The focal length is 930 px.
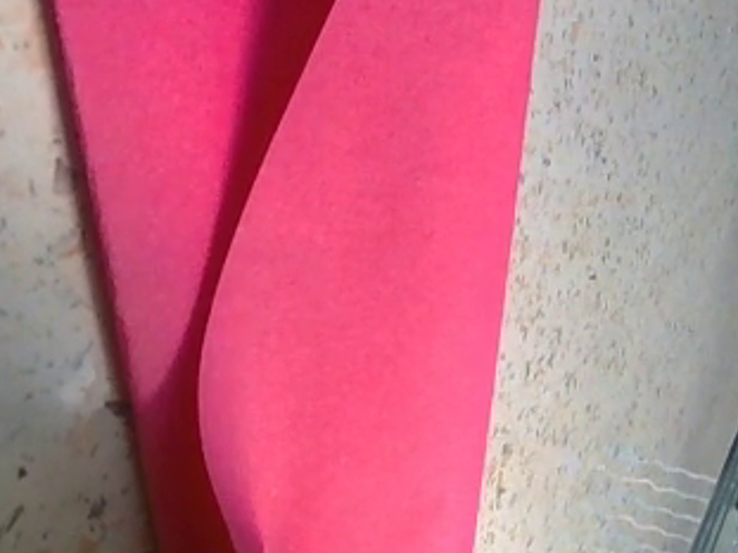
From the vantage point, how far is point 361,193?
102mm

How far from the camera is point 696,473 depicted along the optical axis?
456 mm

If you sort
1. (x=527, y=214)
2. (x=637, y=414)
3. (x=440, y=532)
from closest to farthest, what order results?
(x=440, y=532) < (x=527, y=214) < (x=637, y=414)

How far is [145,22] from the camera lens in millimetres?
71

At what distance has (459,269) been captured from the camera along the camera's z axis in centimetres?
13.0

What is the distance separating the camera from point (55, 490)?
2.89 inches

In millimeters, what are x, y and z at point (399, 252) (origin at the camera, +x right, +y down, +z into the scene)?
(3, -3, 112)

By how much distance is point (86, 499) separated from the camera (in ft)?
0.252

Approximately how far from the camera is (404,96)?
10.7cm

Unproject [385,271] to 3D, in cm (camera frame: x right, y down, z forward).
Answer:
(0.2, -0.1, 10.9)

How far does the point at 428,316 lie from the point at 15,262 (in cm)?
6.6

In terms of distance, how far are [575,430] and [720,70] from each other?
153 mm

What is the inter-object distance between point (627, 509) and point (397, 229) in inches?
8.98

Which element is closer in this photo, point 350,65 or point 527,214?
point 350,65

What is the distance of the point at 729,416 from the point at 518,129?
0.446 meters

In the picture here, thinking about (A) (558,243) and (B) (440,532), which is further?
(A) (558,243)

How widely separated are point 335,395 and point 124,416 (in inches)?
1.20

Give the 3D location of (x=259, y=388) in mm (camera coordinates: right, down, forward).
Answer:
(-11, 11, 91)

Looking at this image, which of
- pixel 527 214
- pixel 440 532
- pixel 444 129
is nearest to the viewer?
pixel 444 129

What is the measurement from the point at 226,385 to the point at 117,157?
0.026 metres

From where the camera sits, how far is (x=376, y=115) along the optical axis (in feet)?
0.336

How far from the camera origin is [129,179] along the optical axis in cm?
7.2

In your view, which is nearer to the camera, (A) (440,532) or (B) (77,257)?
(B) (77,257)
